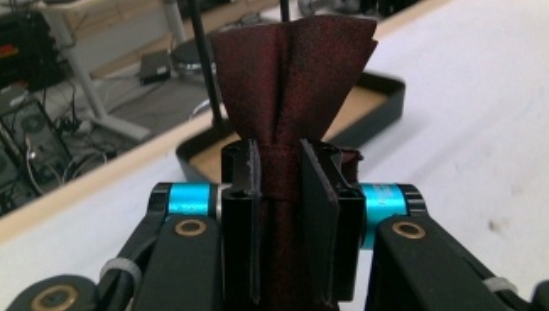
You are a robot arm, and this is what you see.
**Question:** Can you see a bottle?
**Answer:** no

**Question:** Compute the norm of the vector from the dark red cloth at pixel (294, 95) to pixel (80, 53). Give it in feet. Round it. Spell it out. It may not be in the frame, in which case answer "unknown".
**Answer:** six feet

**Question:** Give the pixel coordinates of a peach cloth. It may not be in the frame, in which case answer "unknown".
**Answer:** unknown

